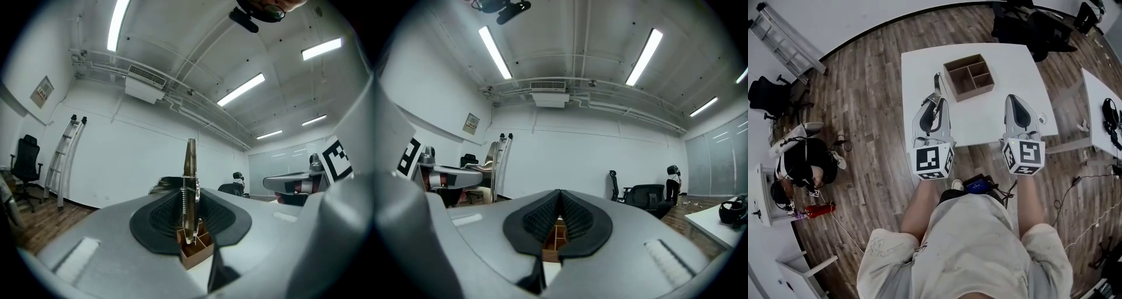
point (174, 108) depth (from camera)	4.5 m.
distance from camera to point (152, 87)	3.4 m.
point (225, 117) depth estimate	6.8 m.
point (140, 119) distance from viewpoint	4.1 m.
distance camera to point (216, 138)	7.0 m.
